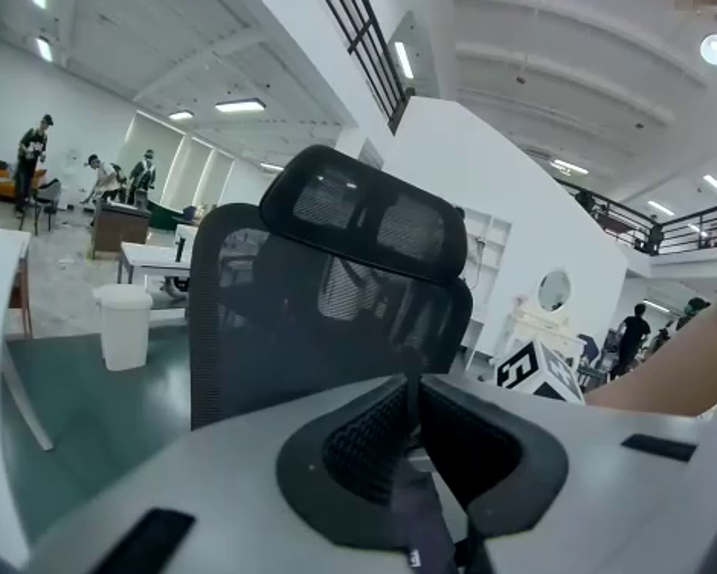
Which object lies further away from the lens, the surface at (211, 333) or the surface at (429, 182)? the surface at (429, 182)
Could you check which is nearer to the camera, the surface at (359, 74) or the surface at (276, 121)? the surface at (359, 74)
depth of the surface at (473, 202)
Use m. 2.63 metres
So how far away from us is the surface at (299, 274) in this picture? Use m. 0.39 metres
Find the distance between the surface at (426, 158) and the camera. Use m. 2.89 metres
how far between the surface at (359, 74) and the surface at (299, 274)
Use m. 2.67 metres
